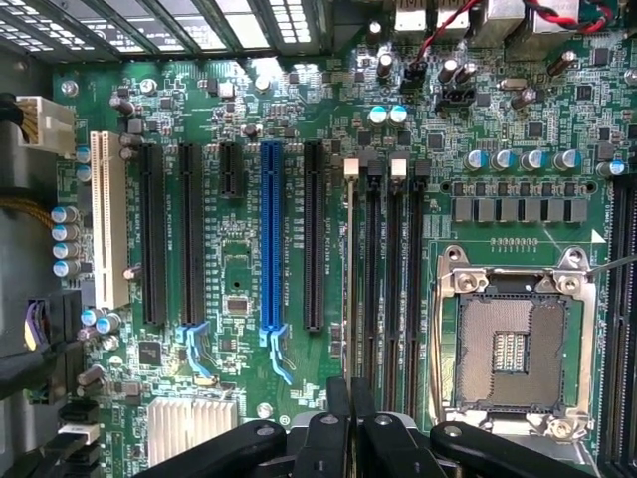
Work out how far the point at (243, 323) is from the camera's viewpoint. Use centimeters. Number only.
20
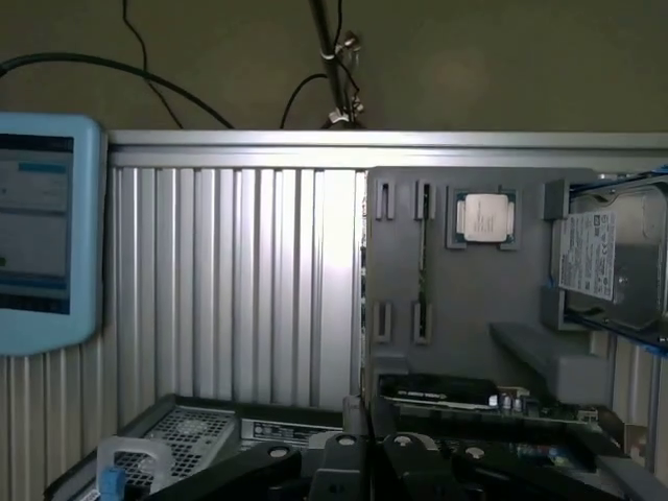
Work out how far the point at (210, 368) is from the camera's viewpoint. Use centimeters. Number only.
41
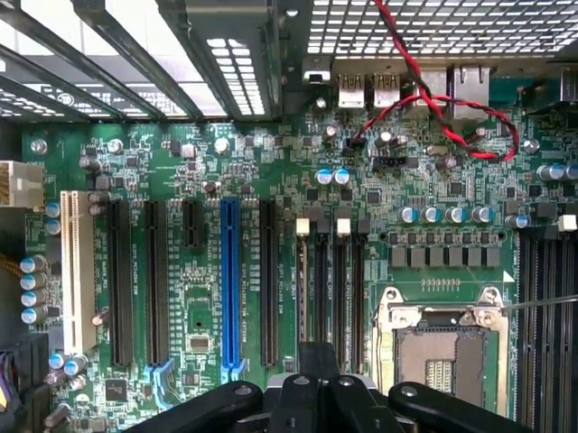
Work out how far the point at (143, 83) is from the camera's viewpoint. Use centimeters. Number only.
14
